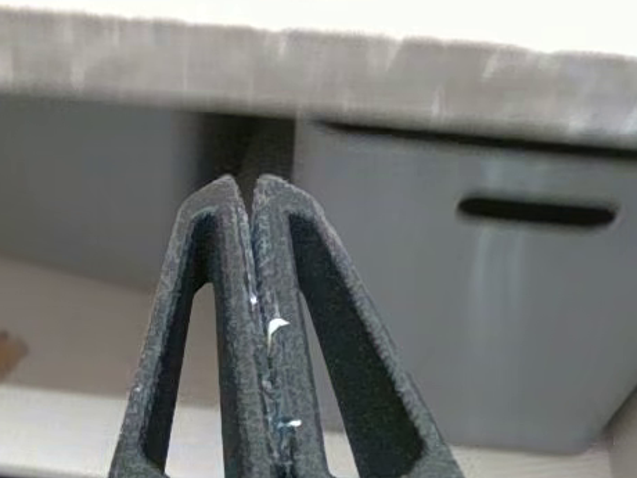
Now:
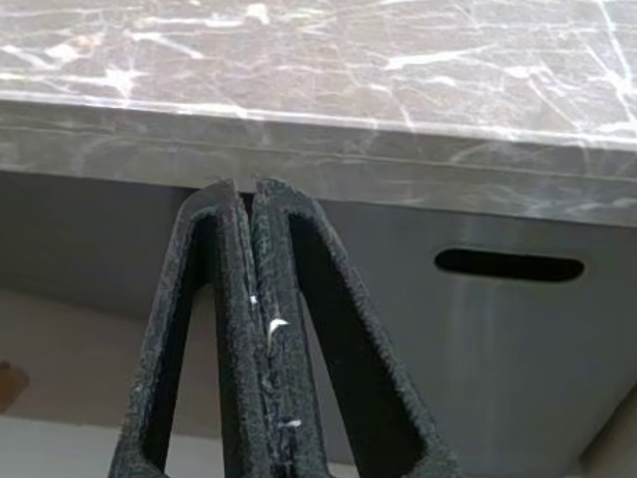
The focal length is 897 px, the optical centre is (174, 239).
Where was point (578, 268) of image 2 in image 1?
[610, 215]
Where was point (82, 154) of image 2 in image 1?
[82, 69]
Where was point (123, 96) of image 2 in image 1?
[128, 5]
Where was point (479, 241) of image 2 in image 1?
[504, 187]
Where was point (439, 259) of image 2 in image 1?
[462, 206]
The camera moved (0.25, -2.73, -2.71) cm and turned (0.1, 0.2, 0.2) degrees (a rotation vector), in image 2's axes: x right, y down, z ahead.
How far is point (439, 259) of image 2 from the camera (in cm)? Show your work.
Match in image 1: (462, 206)
Lens distortion: small
With the camera's turn undone = (462, 206) rotated by (-0.1, -0.2, -0.2) degrees = (458, 207)
Disparity in y = 207 - 259 = -52 px
Pixels from centre = 207 - 239 = -32 px
Depth = (focal length · move down - pixels from centre · move ahead) / disparity = (897 · (-2.73) - (-32) · (-2.71)) / (-52) = (-2448.81 - 86.72) / (-52) = -2535.53 / (-52) = 48.8 cm
